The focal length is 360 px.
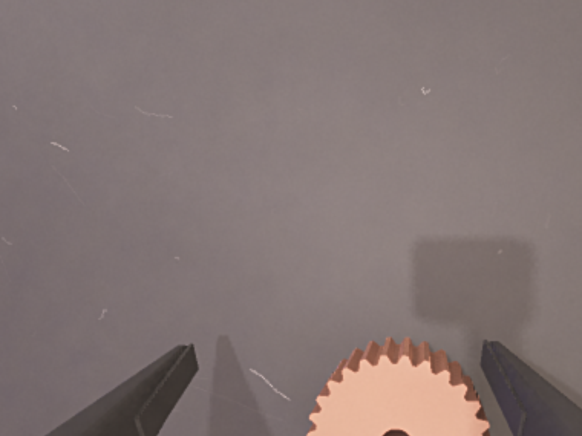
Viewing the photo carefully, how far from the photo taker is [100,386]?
149 mm

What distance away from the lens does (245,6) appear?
0.133 metres

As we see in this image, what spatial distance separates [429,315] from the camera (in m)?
0.106

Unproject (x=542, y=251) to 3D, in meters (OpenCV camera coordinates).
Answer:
(0.077, 0.010, 0.095)

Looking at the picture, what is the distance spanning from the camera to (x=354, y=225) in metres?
0.116

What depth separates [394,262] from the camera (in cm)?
11.1

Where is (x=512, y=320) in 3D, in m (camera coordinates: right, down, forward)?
(0.069, 0.032, 0.097)

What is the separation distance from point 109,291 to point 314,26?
0.118m

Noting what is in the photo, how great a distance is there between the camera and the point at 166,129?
142mm

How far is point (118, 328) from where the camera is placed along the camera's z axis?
5.77 inches

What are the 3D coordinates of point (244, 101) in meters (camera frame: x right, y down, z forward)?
(-0.012, -0.037, 0.132)

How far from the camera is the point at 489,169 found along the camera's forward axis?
102 mm

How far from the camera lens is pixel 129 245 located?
0.146 metres
